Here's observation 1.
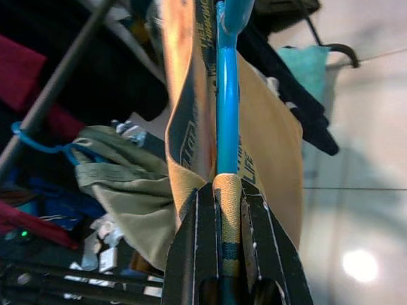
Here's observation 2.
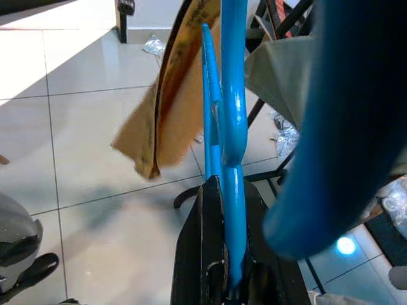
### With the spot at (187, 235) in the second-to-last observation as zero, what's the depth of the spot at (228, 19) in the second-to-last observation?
5.0cm

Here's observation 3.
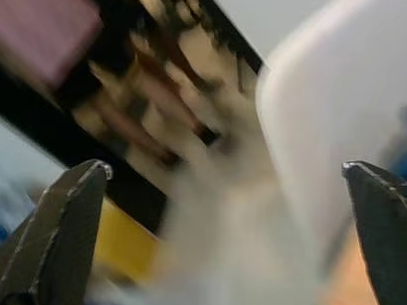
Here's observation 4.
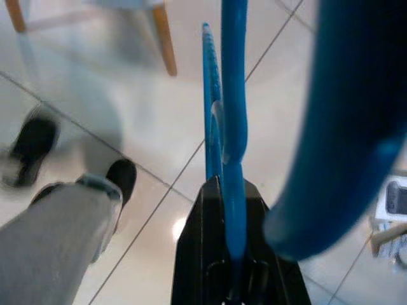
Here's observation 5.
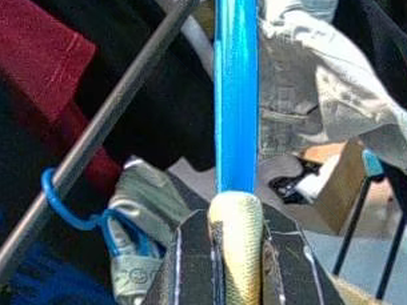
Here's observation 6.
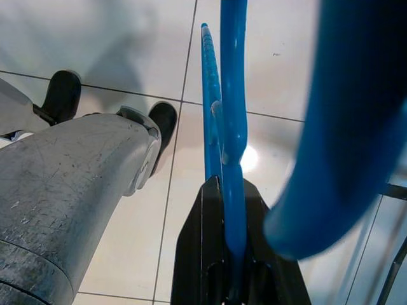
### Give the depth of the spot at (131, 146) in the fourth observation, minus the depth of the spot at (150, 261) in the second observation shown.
-24.0cm

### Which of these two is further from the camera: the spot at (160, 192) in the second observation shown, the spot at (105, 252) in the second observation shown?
The spot at (160, 192) in the second observation shown

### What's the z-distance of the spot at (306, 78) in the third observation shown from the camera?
39.8cm

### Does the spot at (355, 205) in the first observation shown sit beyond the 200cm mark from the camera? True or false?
False

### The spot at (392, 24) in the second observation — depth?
5.0cm

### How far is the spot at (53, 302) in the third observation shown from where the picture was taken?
7.6cm

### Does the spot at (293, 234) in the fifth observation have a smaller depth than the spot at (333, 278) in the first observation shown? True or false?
True

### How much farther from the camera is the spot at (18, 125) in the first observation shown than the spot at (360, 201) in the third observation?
21.3cm

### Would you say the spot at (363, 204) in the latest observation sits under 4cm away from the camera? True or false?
False

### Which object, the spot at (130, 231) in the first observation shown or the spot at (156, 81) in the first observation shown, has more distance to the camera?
The spot at (156, 81) in the first observation shown

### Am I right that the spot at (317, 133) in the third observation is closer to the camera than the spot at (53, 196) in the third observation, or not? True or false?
False

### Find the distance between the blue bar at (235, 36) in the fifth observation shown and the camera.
11.1cm

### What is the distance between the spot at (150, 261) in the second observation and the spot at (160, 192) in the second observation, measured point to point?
24.8cm

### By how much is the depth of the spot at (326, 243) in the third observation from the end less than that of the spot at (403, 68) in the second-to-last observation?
53.3cm

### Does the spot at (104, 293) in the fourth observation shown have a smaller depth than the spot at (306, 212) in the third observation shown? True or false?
False

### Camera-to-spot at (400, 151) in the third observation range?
40.1cm

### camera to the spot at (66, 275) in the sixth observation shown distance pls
10.7cm

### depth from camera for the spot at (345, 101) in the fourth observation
6.4cm

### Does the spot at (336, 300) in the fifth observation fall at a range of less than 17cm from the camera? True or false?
True

